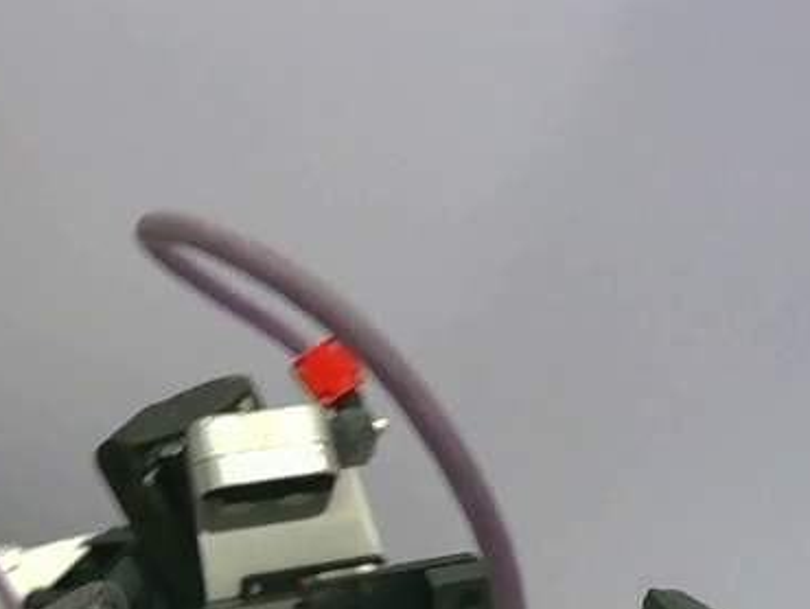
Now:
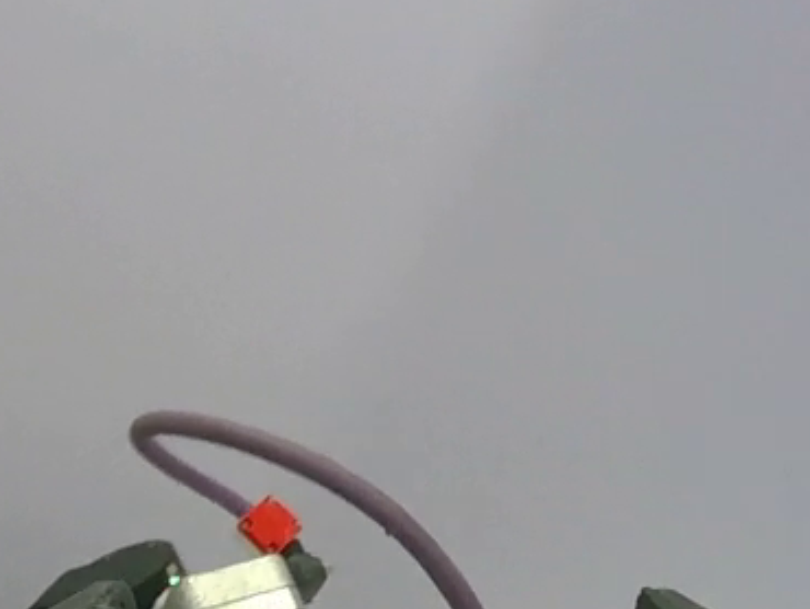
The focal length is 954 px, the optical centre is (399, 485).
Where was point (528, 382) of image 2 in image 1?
[696, 235]
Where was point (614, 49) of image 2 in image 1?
out of view
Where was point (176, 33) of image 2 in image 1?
out of view
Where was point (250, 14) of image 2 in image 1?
out of view
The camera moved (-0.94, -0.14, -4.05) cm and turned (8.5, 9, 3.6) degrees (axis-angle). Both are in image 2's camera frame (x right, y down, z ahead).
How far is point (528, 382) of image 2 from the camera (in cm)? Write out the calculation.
In image 1: (696, 235)
Lens distortion: small
Corrected for the turn = (696, 235) rotated by (-8.5, -9, -3.6) degrees = (521, 375)
Disparity in x = 521 - 528 = -7 px, too small to triangulate
Depth by eye ~ 74.6 cm
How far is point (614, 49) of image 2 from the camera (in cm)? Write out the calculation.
In image 1: out of view, so can't triangulate
Depth by eye ~ 66.6 cm
